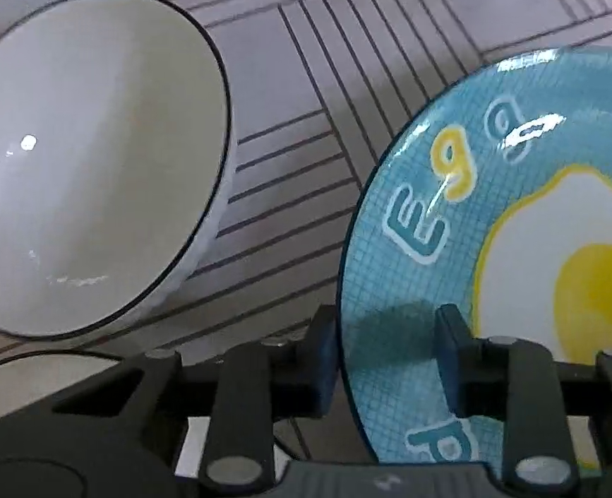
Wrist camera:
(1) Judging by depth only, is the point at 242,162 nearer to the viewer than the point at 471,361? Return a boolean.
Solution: false
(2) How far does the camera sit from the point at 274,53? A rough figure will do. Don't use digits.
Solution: twenty-one centimetres
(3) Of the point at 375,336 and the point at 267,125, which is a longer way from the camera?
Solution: the point at 267,125
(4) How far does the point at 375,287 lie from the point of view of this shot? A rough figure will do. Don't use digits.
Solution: sixteen centimetres
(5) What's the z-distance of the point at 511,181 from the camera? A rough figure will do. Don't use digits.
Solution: seventeen centimetres
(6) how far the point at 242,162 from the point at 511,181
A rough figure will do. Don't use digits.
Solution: ten centimetres
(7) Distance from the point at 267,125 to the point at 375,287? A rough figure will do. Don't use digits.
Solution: nine centimetres
